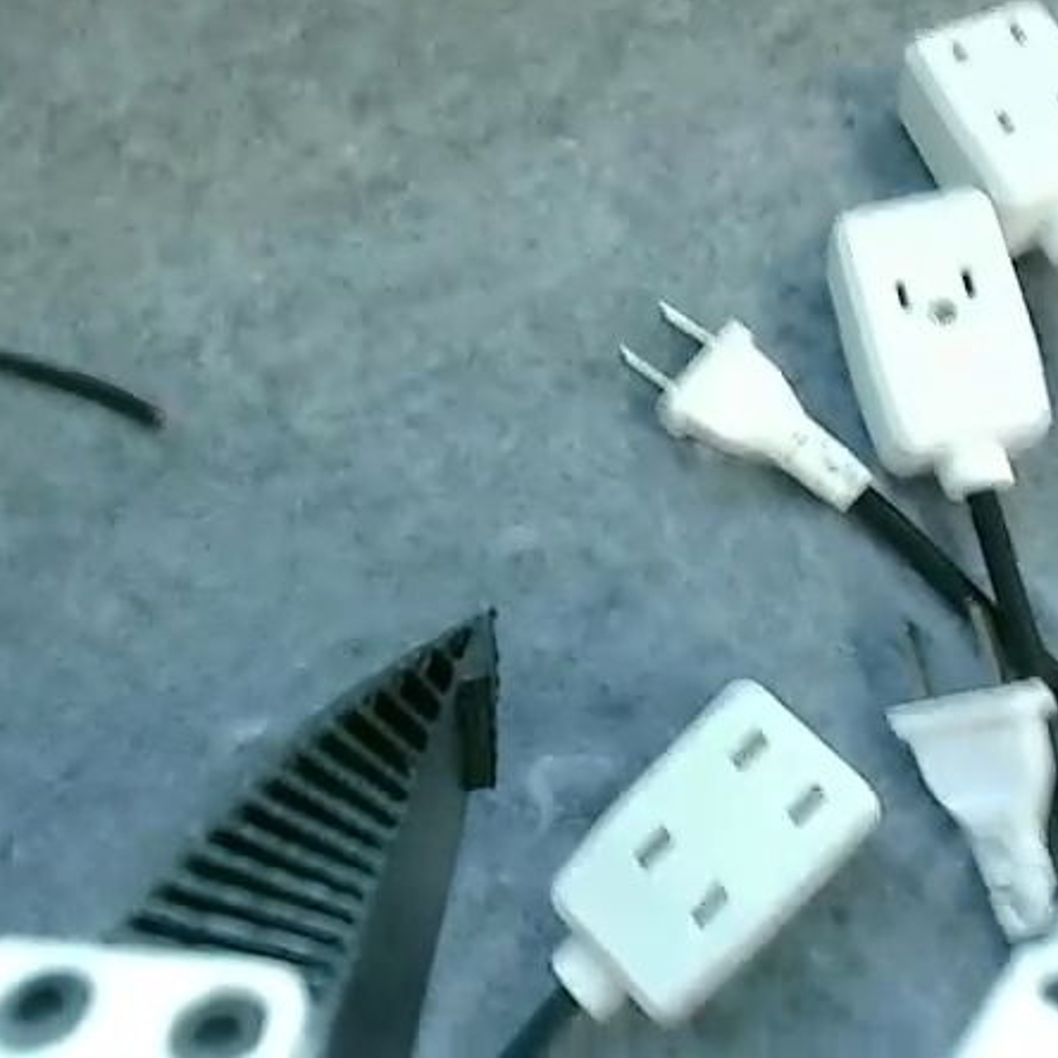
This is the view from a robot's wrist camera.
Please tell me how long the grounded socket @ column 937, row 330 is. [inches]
2.3
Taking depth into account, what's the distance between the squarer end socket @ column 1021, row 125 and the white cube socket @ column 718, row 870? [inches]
5.8
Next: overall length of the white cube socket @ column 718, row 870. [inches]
1.9
